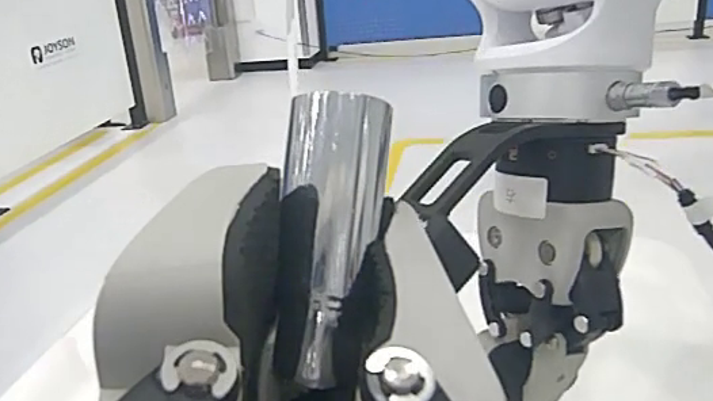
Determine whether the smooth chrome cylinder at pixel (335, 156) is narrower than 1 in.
Yes
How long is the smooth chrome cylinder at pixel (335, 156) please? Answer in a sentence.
At full length, the smooth chrome cylinder at pixel (335, 156) measures close to 2.0 in.
